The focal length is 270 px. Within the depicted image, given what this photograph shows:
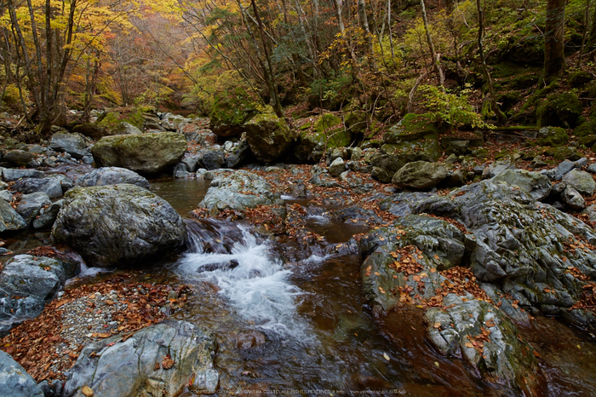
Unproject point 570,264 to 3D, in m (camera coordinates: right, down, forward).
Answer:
(4.67, 1.13, 4.61)

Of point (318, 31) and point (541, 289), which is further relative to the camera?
point (318, 31)

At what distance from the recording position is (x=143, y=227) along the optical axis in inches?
209

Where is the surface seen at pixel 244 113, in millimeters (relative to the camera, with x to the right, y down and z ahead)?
(-3287, -5233, 16656)

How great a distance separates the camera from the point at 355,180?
10.6 meters

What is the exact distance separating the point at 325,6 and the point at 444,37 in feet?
28.8

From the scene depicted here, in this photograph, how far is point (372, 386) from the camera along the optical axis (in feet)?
10.6

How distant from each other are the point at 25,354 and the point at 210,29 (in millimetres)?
18924

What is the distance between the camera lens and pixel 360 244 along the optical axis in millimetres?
5855

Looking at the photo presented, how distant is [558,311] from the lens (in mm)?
4309

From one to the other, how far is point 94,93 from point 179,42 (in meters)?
13.9

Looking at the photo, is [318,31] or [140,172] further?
[318,31]

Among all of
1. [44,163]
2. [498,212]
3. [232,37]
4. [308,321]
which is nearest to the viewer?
[308,321]

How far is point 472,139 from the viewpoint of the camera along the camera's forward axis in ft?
31.3

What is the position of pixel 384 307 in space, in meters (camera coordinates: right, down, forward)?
(1.40, 1.77, 4.37)

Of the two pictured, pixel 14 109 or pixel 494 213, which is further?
pixel 14 109

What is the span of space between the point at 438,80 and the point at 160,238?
1227cm

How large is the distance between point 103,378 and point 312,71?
1991cm

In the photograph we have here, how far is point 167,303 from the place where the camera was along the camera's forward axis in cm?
441

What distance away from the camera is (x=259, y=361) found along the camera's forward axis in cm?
352

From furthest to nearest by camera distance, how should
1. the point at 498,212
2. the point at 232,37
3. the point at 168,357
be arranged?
the point at 232,37
the point at 498,212
the point at 168,357

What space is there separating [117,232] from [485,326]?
625 centimetres

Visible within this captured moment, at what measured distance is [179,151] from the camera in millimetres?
13242
